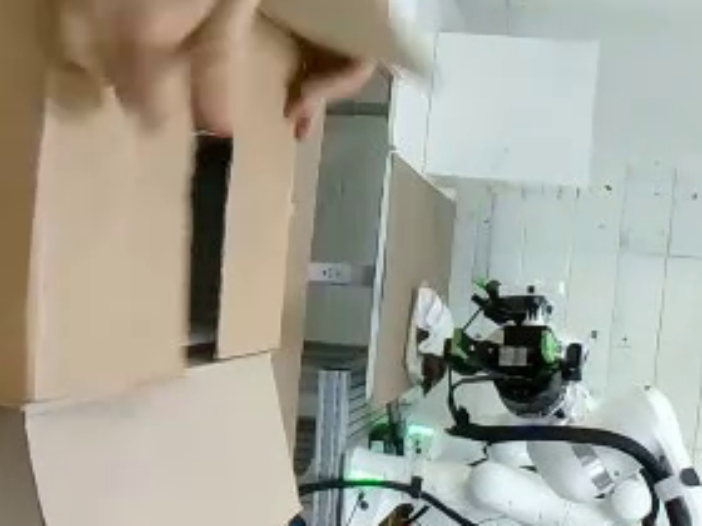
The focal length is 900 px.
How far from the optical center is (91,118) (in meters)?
0.401

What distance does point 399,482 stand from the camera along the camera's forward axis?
2019mm

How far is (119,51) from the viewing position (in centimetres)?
35.3

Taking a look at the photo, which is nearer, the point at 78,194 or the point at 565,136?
the point at 78,194

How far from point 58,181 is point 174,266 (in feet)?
0.299

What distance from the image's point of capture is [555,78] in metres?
2.336

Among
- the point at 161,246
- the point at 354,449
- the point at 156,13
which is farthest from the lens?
the point at 354,449

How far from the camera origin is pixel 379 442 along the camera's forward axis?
2283 millimetres

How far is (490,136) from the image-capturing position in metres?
2.361

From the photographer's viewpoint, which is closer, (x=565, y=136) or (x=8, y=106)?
(x=8, y=106)

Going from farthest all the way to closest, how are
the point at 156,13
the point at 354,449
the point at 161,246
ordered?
the point at 354,449, the point at 161,246, the point at 156,13

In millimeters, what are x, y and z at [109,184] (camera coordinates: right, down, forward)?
(-112, -38, 411)

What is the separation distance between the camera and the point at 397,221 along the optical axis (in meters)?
2.379

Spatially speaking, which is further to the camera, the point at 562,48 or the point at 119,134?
the point at 562,48

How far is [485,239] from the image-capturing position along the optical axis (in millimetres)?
3464

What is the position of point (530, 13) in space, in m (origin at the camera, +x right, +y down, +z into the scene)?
(0.671, -0.977, 3.378)

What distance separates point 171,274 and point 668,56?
10.529 feet

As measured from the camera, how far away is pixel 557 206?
3383 mm

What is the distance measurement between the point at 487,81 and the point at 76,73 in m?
2.088

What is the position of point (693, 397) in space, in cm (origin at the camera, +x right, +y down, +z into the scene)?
(127.3, 48.4, 317.7)

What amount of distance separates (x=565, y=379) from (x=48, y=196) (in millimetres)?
692

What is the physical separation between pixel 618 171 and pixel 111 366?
10.279 ft

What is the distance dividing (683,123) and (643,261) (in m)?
0.554
